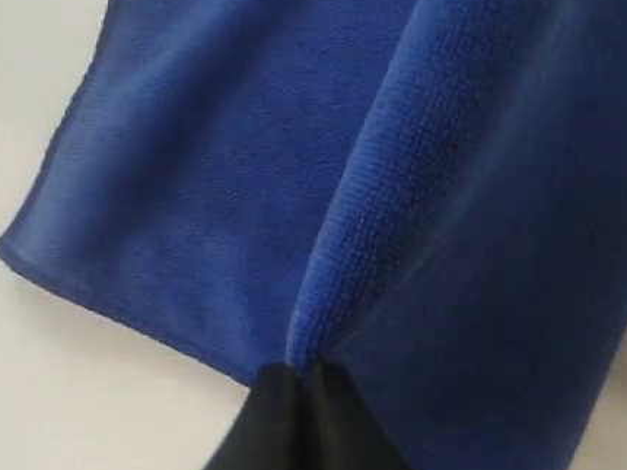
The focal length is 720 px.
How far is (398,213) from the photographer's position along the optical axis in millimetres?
121

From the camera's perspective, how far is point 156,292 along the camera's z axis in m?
0.254

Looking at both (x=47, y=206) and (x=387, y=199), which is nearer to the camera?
(x=387, y=199)

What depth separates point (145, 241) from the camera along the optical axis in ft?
0.851

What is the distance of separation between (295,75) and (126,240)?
8.6 centimetres

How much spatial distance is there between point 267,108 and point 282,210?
38 mm

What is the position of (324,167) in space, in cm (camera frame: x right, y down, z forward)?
(0.4, -2.3, 24.3)

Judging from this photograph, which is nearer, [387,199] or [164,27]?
[387,199]

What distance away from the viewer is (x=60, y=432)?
26.8 centimetres

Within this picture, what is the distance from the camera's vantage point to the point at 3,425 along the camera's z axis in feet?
0.903

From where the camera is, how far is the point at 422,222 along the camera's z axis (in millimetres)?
124

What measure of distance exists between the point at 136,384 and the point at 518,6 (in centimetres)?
19.6

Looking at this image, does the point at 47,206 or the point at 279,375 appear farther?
the point at 47,206

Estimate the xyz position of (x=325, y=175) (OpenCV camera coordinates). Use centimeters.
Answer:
(0.4, -2.0, 24.2)

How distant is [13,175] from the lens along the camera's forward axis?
11.55 inches

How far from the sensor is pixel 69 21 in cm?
30.0

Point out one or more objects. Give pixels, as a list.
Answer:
- cloth (468, 172)

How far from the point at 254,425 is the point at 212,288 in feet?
0.508
